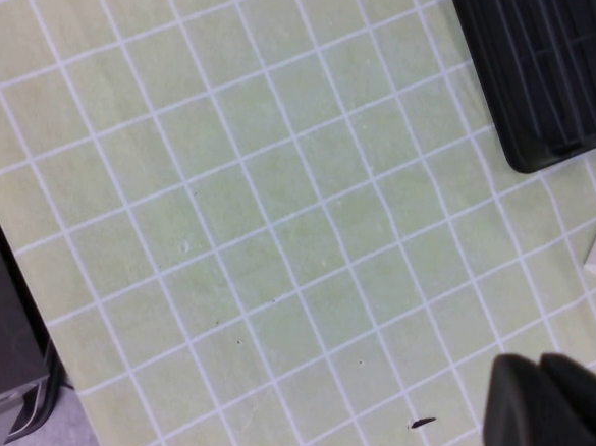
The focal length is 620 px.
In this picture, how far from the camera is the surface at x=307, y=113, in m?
About 0.419 meters.
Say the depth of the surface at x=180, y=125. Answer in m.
I'd say 0.398 meters.
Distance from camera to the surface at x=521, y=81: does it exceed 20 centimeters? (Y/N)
Y
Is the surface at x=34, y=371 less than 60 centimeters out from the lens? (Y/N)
N
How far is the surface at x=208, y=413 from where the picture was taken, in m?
0.395 meters or so.
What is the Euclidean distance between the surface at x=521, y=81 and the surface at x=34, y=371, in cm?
Close to 89.0 centimeters.
